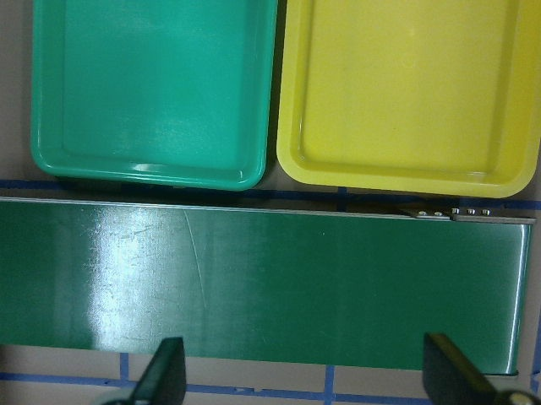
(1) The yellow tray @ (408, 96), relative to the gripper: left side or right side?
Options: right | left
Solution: right
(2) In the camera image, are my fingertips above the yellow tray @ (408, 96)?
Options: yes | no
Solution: no
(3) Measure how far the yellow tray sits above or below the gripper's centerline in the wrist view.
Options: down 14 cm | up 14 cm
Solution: up 14 cm
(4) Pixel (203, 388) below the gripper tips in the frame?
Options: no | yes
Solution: yes
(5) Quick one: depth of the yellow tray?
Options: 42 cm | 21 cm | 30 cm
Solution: 42 cm
